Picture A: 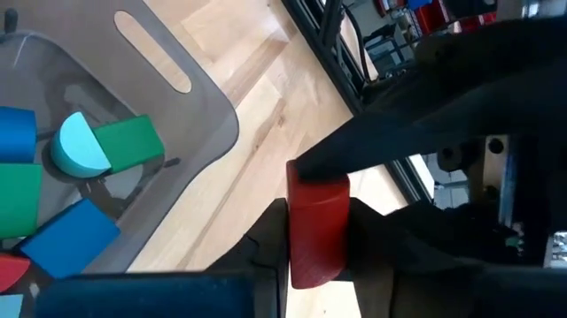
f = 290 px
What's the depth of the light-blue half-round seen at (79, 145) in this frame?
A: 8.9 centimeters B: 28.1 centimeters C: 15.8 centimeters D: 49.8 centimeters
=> C
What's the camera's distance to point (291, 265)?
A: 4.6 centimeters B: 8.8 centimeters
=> B
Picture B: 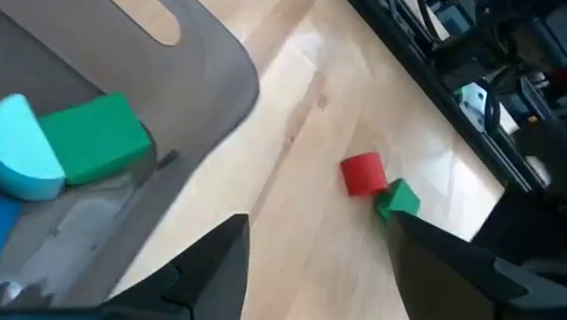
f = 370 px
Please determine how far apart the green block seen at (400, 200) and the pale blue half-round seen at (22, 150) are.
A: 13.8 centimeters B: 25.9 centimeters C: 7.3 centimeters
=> B
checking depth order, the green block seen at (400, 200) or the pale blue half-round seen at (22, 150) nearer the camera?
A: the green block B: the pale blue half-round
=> B
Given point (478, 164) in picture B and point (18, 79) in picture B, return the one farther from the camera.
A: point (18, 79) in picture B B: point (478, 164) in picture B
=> B
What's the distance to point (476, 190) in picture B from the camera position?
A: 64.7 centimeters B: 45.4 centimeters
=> B
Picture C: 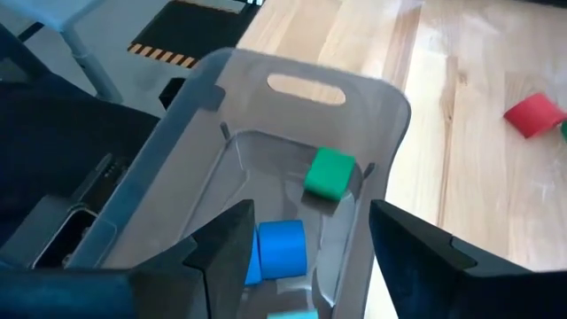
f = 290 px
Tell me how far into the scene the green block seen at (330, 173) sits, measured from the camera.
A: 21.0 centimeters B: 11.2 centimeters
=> A
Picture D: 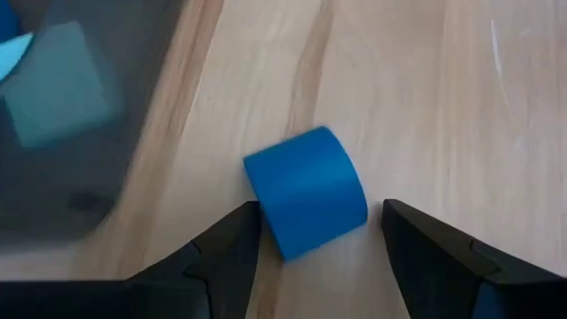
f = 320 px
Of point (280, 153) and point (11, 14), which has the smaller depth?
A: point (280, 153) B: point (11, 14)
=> A
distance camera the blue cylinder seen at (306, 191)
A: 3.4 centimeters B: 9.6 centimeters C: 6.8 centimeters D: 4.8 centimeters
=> B
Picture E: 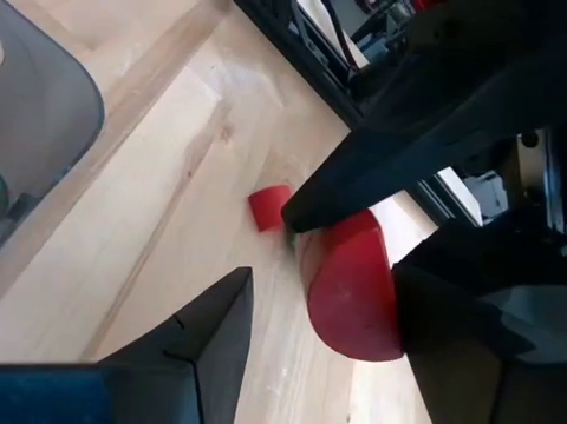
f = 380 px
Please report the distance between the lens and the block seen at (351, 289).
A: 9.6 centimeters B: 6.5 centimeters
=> A
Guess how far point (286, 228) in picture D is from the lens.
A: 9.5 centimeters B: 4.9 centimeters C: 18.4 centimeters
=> A
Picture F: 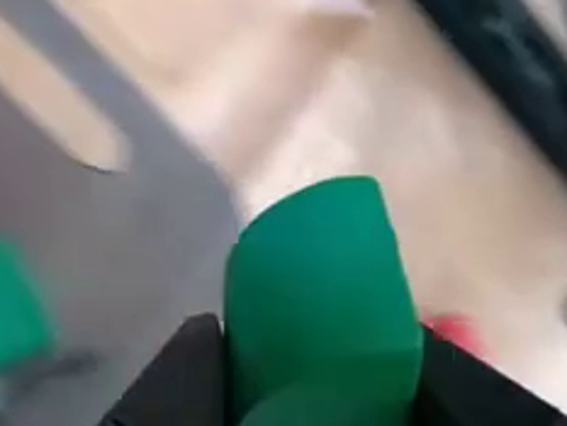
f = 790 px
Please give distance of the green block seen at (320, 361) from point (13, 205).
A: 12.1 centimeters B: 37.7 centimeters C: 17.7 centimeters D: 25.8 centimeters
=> C
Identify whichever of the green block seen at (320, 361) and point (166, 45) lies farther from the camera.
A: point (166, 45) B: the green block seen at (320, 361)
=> A
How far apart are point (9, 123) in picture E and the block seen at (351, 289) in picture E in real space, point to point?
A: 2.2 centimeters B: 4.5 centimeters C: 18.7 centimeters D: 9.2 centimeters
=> C
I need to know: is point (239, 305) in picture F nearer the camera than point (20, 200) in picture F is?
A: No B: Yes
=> B
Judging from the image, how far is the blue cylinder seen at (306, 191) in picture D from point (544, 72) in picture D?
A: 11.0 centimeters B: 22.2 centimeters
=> A
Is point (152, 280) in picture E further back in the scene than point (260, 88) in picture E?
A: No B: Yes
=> A
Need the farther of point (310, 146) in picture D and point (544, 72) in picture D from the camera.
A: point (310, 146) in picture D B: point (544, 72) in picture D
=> B
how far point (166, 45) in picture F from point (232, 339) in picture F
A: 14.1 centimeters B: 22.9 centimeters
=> B
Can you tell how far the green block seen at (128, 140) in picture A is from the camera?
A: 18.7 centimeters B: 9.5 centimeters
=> A
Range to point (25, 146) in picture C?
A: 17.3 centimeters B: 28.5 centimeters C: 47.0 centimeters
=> C
